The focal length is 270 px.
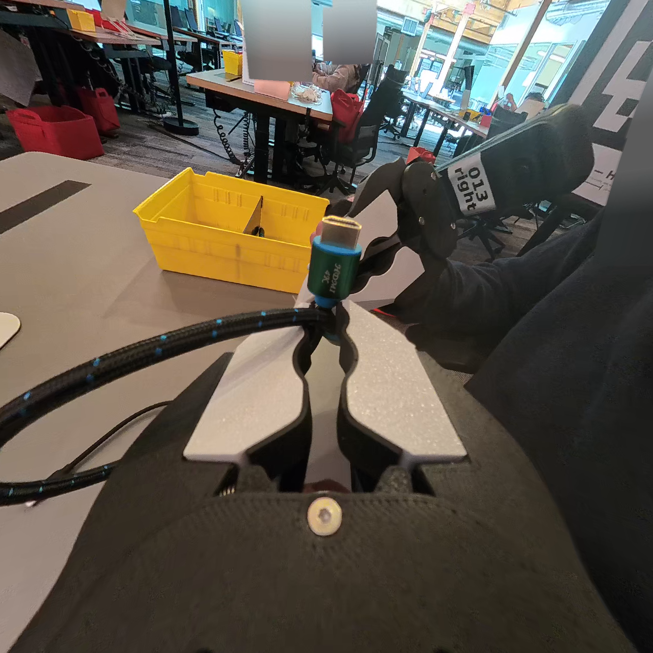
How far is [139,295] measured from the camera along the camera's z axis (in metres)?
0.415

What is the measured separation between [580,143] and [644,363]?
186 mm

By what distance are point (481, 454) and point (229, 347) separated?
14.39 inches

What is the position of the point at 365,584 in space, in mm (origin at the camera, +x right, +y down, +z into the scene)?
(6, 39, 41)

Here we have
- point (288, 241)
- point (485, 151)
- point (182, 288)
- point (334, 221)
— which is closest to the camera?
point (334, 221)

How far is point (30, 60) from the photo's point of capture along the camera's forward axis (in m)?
2.280

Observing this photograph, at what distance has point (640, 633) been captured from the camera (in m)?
0.167

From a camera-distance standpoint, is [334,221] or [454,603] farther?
[334,221]

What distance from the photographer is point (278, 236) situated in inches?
24.12

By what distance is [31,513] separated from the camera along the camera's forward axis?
0.226 metres

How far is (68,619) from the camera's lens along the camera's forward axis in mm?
41

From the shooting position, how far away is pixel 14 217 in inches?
18.80

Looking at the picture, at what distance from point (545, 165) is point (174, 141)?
3744mm

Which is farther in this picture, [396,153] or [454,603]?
[396,153]

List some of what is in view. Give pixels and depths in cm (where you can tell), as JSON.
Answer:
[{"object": "yellow bin", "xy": [226, 247], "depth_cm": 42.1}, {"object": "green plug", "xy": [334, 268], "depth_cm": 10.5}, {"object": "cable", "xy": [159, 344]}]

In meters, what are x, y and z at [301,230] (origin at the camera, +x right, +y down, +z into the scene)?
(-0.054, -0.213, 0.605)

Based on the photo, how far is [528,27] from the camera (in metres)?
4.721

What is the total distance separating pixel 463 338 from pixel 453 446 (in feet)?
1.208
